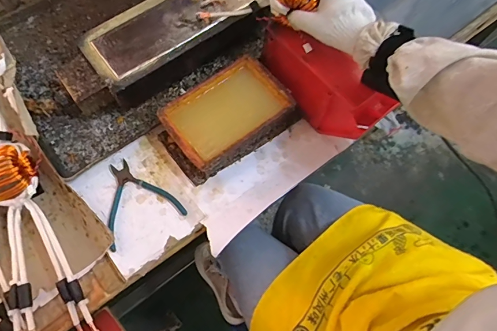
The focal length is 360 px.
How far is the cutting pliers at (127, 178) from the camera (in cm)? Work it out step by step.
Opposite edges: (109, 213), (187, 213)
Actual span across the view ≈ 13.0 cm
Apparent span = 187 - 109 = 78 px
Depth = focal length × actual span / apparent span = 360 × 13.0 / 78 = 60.0 cm
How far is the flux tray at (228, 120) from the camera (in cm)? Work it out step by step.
Opposite edges: (170, 154), (282, 84)
Actual span across the view ≈ 22.9 cm
Apparent span = √((282 - 170)² + (154 - 84)²) = 132 px
Depth = focal length × actual span / apparent span = 360 × 22.9 / 132 = 62.5 cm
